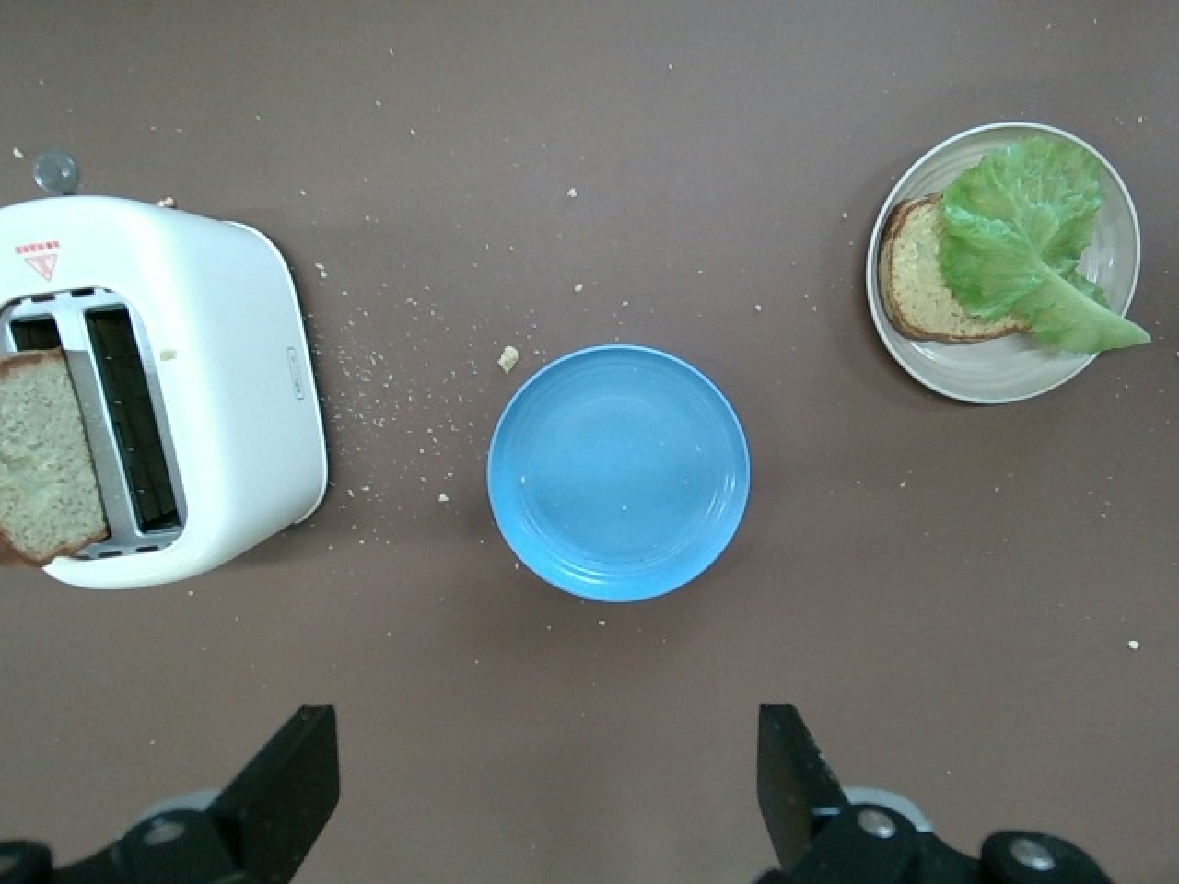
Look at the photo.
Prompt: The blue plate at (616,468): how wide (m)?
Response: 0.199 m

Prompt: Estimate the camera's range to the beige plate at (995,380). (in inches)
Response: 21.1 in

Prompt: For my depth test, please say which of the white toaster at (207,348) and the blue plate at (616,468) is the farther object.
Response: the blue plate

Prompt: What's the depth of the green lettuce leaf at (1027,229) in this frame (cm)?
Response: 48.2 cm

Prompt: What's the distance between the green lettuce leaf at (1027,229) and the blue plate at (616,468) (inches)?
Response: 13.1 in

